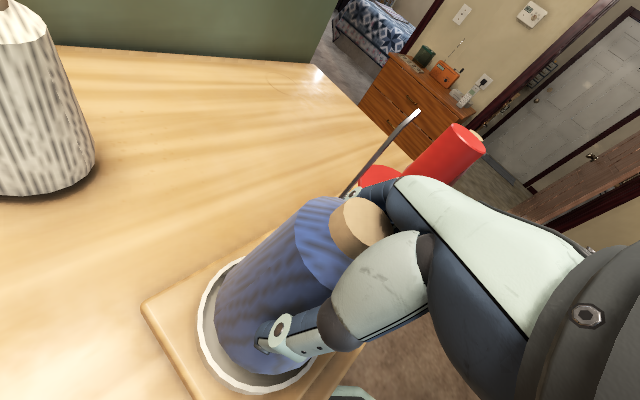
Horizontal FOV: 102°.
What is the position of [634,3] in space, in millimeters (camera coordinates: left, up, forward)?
(-3555, 2221, 2967)

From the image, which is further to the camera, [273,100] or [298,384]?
[273,100]

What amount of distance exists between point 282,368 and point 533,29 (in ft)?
7.869

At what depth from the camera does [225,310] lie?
0.153 m

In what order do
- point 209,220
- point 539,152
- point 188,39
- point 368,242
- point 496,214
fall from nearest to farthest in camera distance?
point 496,214, point 368,242, point 209,220, point 188,39, point 539,152

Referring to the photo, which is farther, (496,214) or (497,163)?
(497,163)

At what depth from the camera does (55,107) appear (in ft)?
0.549

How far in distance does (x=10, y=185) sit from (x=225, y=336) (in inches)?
6.99

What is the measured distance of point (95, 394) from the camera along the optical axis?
151mm

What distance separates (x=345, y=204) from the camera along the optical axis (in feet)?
0.363

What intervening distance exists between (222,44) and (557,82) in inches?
188.13

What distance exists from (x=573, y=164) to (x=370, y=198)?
507.6cm

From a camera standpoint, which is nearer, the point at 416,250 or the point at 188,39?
the point at 416,250

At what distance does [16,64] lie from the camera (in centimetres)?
14.0

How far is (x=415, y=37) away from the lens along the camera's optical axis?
6.892 ft

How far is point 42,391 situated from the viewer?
0.469ft

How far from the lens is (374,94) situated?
6.698 feet

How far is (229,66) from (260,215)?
0.299 m

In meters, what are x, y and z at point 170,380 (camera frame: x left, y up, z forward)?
(0.097, -0.117, 0.170)

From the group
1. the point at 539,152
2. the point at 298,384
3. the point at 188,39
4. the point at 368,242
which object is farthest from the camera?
the point at 539,152

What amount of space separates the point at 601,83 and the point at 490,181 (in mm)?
1763

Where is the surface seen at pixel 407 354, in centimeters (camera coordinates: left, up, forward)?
(-44.1, -77.9, 132.4)

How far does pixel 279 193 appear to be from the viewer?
31.5 cm
